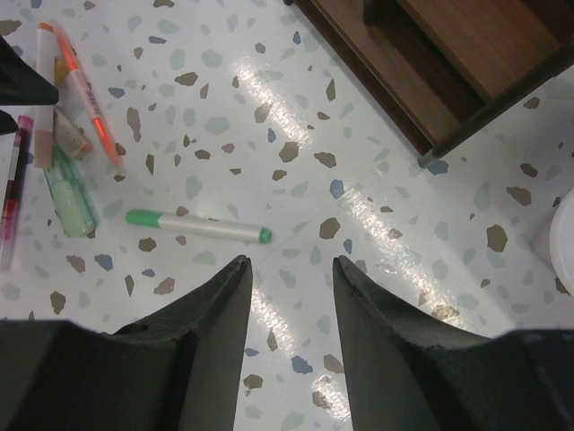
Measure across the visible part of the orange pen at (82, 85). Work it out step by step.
True span ≈ 14.6 cm
Opposite edges: (55, 27), (121, 170)
Span in pixels = √((121 - 55)² + (170 - 27)²) = 157 px
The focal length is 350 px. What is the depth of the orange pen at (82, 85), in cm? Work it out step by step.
Depth = focal length · true span / span in pixels = 350 · 14.6 / 157 = 32.5 cm
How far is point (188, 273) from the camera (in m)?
0.298
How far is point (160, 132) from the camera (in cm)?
30.5
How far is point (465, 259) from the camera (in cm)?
27.5
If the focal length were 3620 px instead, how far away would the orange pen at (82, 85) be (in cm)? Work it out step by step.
Depth = focal length · true span / span in pixels = 3620 · 14.6 / 157 = 336.6 cm
